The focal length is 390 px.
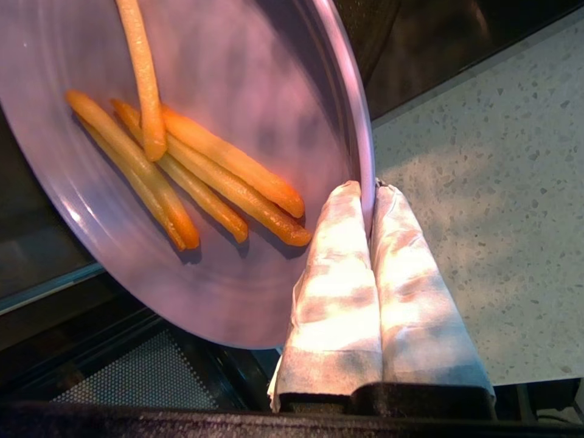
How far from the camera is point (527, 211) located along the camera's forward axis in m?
0.202

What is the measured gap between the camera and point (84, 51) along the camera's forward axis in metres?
0.206

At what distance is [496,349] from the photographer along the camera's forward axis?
0.240 m

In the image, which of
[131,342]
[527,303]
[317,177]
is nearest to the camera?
[317,177]

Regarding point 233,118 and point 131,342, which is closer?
point 233,118

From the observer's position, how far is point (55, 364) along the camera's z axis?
0.268 meters

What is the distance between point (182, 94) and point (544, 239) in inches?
8.05

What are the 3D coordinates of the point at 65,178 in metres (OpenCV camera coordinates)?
(-0.126, -0.023, 0.229)

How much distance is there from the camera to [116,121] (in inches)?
8.62

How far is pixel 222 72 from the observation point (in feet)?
0.591

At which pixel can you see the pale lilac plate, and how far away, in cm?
(209, 268), 22.3 cm

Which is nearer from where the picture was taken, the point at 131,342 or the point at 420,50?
the point at 420,50

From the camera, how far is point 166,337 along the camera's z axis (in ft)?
1.045

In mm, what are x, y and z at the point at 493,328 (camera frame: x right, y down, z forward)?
(128, 69, 237)

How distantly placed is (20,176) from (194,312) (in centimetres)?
16.5

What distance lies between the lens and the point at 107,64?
0.678ft

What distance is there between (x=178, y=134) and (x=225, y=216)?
46mm

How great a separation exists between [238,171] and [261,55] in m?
0.051
